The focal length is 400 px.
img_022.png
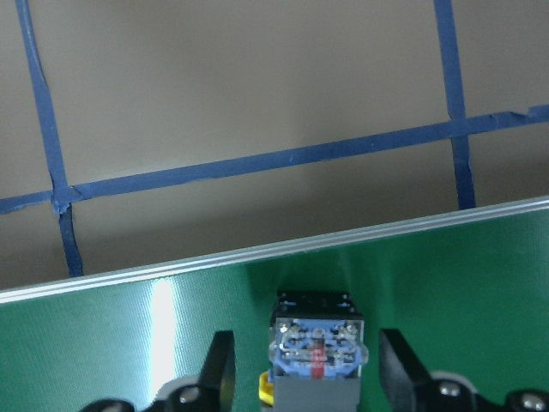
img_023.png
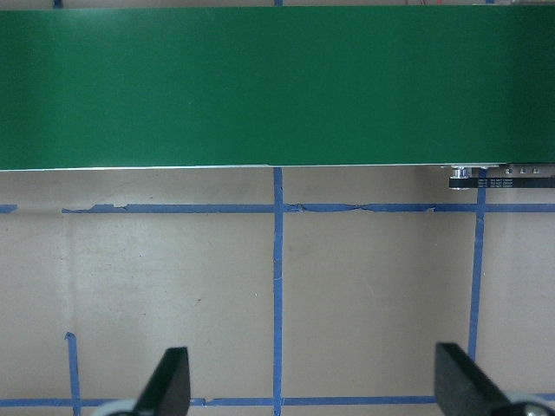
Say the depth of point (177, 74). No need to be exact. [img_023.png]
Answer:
Approx. 38 cm
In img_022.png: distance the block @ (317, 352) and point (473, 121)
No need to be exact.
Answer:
Approx. 16 cm
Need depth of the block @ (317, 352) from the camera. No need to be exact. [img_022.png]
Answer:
Approx. 16 cm
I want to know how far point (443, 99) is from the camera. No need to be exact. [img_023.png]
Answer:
Approx. 39 cm
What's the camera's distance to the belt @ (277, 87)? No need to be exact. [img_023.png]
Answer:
Approx. 38 cm
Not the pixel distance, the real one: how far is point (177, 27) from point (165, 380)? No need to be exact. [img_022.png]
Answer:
Approx. 19 cm
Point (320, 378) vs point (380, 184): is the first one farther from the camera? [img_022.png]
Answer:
No
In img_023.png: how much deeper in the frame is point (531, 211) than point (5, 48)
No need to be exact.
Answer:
Approx. 10 cm
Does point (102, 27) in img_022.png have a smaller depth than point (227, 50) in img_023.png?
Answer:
Yes
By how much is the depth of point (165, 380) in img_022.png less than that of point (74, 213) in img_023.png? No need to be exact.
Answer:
28 cm
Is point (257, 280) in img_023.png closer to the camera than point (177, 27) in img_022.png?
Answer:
No
